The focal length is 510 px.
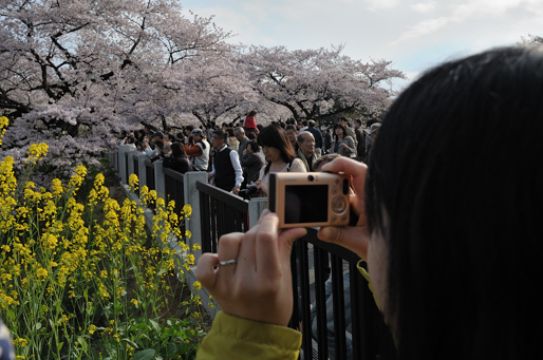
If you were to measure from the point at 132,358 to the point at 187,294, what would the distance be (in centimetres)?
281

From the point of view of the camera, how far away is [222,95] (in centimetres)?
2276

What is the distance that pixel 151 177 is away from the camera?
914cm

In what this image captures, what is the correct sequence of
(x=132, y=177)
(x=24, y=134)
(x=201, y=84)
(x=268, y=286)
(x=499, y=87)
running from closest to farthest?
(x=499, y=87) → (x=268, y=286) → (x=132, y=177) → (x=24, y=134) → (x=201, y=84)

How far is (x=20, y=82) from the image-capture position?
46.0 feet

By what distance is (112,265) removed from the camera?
3.49 metres

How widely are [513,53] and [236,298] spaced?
0.58 meters

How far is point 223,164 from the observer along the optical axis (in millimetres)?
7292

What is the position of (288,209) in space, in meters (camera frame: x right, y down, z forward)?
(0.04, 0.07, 1.19)

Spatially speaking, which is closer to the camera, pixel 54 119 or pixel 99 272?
pixel 99 272

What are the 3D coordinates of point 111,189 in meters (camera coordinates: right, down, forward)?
(-4.80, 0.29, 14.98)

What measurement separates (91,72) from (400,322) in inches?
589

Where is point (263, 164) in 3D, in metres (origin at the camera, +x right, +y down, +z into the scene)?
(-0.12, -0.21, 6.88)

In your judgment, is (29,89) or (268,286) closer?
(268,286)

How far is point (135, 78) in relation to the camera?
49.8 feet

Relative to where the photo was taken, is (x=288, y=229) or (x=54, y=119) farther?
(x=54, y=119)

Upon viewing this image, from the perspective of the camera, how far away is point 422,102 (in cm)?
68

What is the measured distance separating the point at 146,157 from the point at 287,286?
956 centimetres

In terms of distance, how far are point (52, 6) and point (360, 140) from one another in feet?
30.6

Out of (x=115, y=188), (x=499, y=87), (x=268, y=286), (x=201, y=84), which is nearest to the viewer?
(x=499, y=87)

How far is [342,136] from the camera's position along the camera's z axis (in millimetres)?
13282

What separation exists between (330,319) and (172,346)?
0.96 metres

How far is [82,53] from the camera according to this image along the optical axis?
14003 mm
